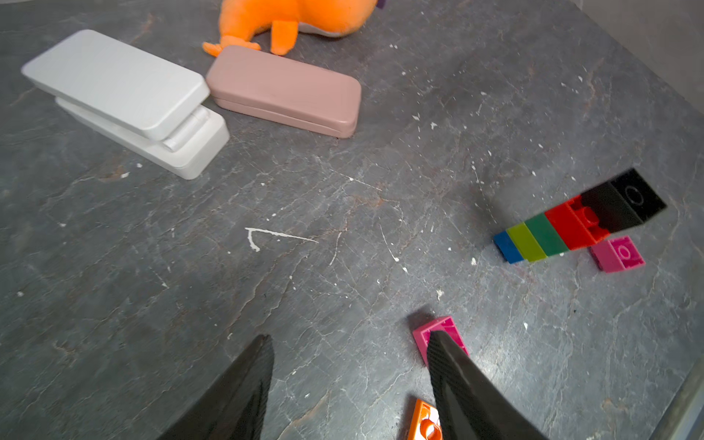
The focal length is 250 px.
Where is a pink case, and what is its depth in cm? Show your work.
Pixel: (260, 84)
Edges: (209, 71), (358, 109)
Size in pixels = sqrt((358 - 209)^2 + (109 - 71)^2) = 154 px
Actual size ≈ 15.9 cm
Distance = focal length * actual size / size in pixels = 250 * 15.9 / 154 = 25.8 cm
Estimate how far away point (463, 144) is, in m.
0.31
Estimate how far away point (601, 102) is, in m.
0.40
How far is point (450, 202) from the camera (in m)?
0.28
